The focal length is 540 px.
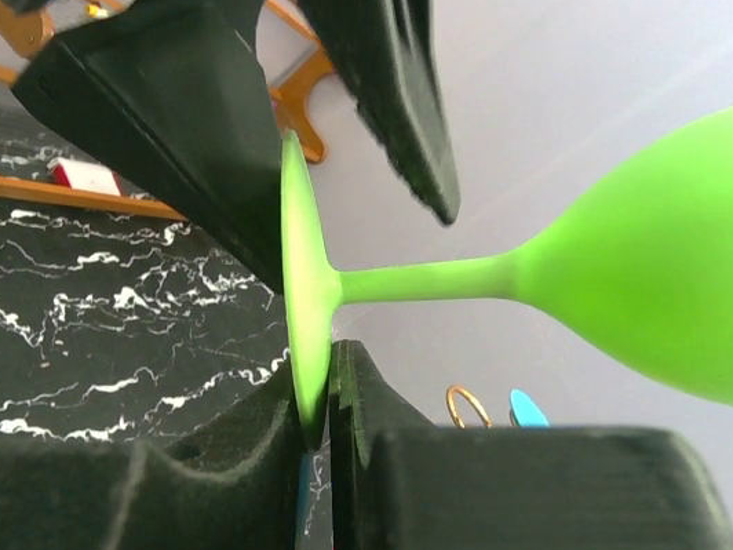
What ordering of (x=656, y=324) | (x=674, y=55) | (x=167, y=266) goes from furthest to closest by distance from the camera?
(x=674, y=55), (x=167, y=266), (x=656, y=324)

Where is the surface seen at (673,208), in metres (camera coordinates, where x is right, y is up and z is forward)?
(0.063, 0.014, 0.113)

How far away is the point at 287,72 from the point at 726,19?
61.0 centimetres

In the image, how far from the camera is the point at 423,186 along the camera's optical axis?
0.364 ft

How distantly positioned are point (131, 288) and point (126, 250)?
0.176 ft

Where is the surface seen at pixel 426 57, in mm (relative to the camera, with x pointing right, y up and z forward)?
(14, 51, 128)

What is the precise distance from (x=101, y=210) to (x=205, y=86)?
1.825ft

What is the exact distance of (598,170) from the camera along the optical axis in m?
0.744

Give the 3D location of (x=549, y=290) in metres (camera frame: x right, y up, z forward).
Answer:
(0.043, -0.004, 0.127)

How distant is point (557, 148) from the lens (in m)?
0.761

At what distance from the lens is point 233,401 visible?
618mm

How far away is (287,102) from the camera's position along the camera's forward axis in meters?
0.894

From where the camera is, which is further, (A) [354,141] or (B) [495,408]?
(A) [354,141]

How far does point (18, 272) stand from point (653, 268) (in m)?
0.535

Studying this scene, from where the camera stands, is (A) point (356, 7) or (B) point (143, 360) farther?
(B) point (143, 360)

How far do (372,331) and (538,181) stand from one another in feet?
1.110

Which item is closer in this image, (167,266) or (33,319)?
(33,319)

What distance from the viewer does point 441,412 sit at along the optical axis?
0.840 meters

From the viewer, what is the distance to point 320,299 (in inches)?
4.75

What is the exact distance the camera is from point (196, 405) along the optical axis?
0.570 meters

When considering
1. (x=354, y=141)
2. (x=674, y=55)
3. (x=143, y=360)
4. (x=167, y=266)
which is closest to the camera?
(x=143, y=360)

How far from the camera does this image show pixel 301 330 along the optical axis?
0.106 m

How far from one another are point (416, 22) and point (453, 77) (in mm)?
725
